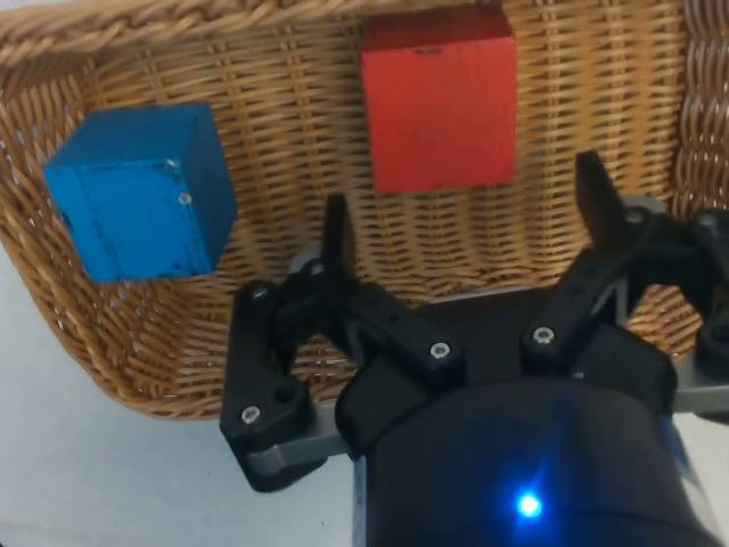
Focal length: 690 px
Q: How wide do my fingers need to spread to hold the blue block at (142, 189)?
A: The breadth of the blue block at (142, 189) is about 6.8 cm.
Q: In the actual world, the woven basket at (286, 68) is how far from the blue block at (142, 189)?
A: Taking depth into account, the woven basket and the blue block at (142, 189) are 7.6 cm apart.
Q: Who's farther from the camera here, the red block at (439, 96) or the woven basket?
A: Between the woven basket and the red block at (439, 96), the one that lies farther from the camera is the woven basket.
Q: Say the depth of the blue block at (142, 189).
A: The photo places the blue block at (142, 189) at a depth of 24.1 cm.
